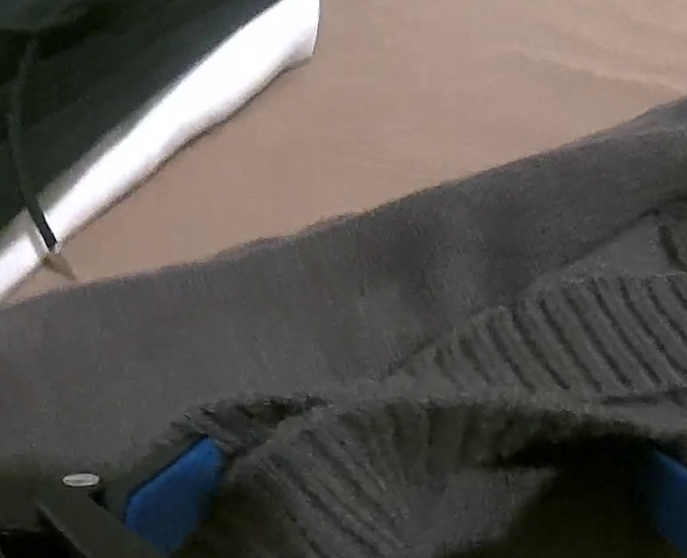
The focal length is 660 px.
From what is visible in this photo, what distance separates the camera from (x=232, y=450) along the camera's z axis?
13.8cm

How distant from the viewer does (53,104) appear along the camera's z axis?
0.283 m

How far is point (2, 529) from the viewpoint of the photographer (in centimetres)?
8.5

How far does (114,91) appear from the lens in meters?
0.297

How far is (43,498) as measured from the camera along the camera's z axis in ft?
0.300

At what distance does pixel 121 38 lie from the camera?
300 millimetres

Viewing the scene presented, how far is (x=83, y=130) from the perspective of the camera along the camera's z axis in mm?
287

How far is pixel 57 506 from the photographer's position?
90 mm
